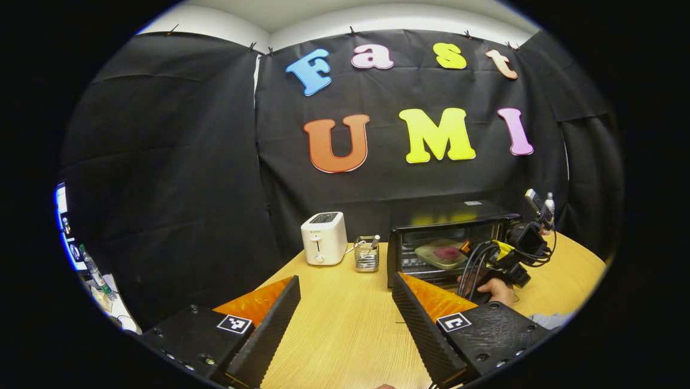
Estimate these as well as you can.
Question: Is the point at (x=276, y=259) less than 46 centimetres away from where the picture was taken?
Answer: No

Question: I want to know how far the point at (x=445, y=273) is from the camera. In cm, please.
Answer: 38.1

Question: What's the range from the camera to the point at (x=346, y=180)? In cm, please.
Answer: 83.2

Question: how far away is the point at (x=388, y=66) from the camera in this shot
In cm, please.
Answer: 72.5

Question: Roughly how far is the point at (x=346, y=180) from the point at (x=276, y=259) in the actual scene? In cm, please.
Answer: 60.8

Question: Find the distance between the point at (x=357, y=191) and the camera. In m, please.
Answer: 0.826

